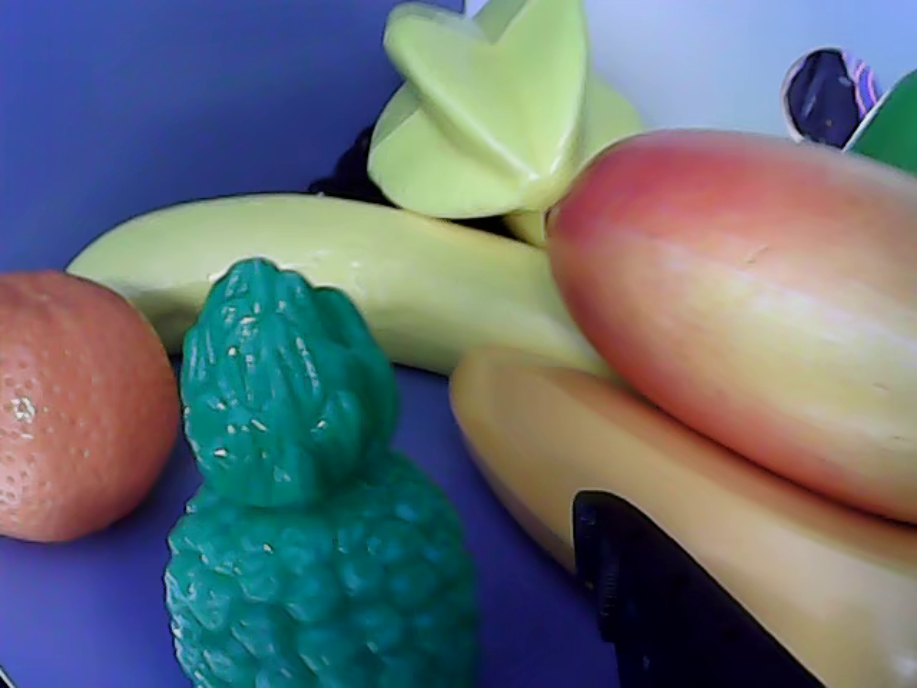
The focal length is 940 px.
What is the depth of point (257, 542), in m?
0.107
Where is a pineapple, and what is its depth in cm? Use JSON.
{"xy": [308, 502], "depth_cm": 10.7}
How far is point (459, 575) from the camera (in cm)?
11.8
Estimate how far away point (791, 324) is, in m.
0.131
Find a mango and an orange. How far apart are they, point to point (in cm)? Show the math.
Mango: pixel (745, 303), depth ≈ 13.5 cm
Orange: pixel (72, 407), depth ≈ 15.5 cm
Difference across the image ≈ 10.9 cm
Depth difference = 15.5 - 13.5 = 2.0 cm
Straight-line distance = √(difference across the image² + depth difference²) = √(10.9² + 2.0²) = 11.1 cm
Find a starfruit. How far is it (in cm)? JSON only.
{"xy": [487, 106], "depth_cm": 21.5}
